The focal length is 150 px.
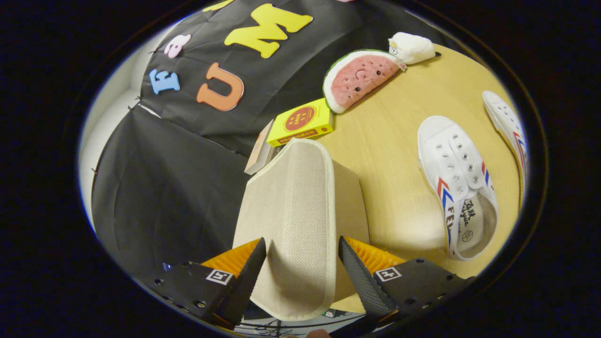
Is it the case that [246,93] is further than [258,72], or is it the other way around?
[246,93]

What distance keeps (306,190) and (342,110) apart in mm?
390

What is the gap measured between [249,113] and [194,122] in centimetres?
46.9

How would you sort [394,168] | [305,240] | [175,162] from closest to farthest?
[305,240] < [394,168] < [175,162]

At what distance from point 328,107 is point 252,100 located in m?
0.502

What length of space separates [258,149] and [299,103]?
13.82 inches

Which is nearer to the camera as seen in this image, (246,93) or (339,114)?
(339,114)

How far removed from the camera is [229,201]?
910mm

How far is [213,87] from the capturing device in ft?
2.056

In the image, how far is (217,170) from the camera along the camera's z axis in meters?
0.917

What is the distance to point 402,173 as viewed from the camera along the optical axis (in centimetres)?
22.4

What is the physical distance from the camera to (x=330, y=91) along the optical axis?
0.389 meters

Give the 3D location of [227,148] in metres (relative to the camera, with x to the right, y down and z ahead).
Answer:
(-0.565, -0.200, 1.000)

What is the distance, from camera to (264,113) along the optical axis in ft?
2.585

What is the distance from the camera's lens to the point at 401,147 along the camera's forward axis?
0.810ft

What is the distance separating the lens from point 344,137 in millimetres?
400

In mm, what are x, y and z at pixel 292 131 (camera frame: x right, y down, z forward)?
(-41, -158, 492)
